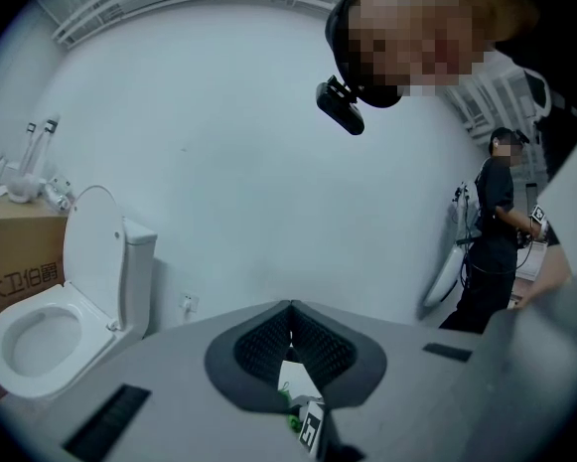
point (388, 278) distance from viewpoint: 66.6 cm
sensor-to-point (150, 234) distance: 37.8 cm
measured distance point (346, 198) to point (324, 293): 42.2 cm
point (321, 265) z distance from camera: 60.8 cm
point (324, 293) depth: 62.4 cm
distance from camera to point (190, 106): 47.4 cm
point (379, 307) camera range: 67.1 cm
estimated depth of point (346, 198): 60.4 cm
